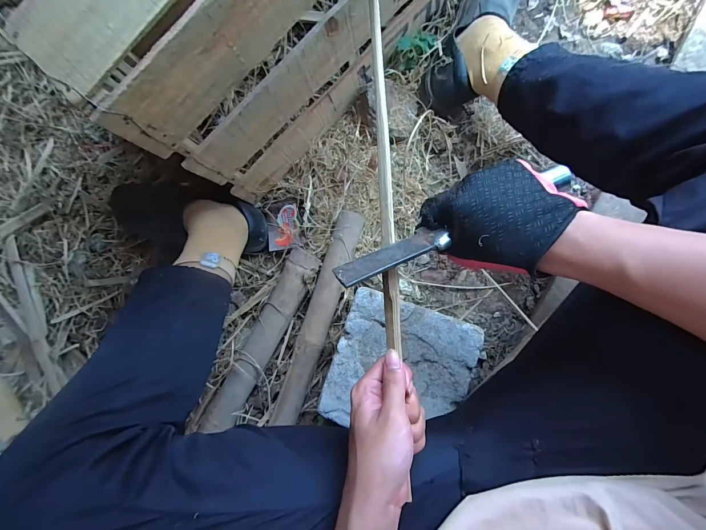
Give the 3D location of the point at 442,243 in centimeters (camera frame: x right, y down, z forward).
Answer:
(8.1, -2.0, 29.5)

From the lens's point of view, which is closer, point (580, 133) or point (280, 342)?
point (580, 133)

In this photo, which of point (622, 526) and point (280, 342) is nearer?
point (622, 526)

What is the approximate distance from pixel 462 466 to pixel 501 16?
597 millimetres

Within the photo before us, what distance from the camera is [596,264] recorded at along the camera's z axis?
24.5 centimetres

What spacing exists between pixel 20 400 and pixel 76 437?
54.5 centimetres

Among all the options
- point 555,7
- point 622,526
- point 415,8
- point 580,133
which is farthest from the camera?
point 555,7

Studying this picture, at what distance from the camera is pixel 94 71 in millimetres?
262

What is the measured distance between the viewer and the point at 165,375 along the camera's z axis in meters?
0.354

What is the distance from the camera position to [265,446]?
1.044 feet

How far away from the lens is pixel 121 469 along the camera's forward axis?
261 millimetres

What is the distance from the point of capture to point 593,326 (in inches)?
13.90

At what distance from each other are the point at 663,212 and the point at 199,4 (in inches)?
16.83

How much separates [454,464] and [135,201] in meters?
0.663

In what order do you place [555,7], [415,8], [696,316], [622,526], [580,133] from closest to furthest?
[696,316], [622,526], [580,133], [415,8], [555,7]

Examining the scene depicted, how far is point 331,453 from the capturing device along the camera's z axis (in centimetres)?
34.5

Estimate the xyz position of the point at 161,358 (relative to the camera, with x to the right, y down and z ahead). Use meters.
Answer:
(-0.212, 0.103, 0.359)

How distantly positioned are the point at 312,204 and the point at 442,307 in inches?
11.47

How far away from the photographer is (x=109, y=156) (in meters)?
0.654

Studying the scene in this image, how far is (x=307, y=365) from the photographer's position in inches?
21.61

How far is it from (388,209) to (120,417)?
0.323m

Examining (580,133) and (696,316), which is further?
(580,133)

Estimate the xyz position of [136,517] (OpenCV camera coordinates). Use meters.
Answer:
(-0.163, 0.190, 0.244)
